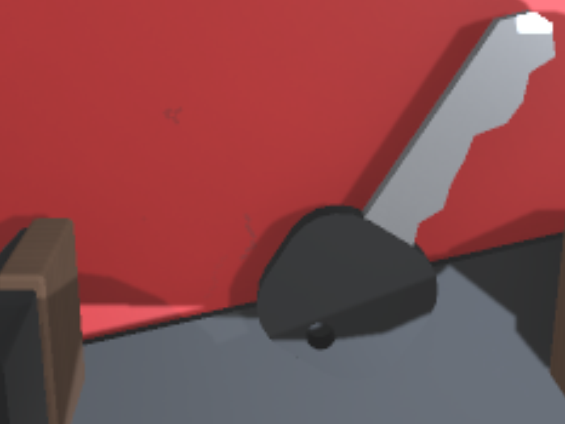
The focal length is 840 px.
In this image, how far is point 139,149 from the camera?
112mm

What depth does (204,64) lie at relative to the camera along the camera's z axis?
10.9cm

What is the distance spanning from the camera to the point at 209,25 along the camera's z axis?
10.7 cm

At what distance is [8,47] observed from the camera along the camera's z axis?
0.353 ft

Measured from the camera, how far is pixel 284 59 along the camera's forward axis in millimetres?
109

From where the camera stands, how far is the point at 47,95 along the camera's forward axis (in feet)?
0.360

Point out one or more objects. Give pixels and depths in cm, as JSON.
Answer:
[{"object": "key", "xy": [374, 245], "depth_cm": 11.1}]
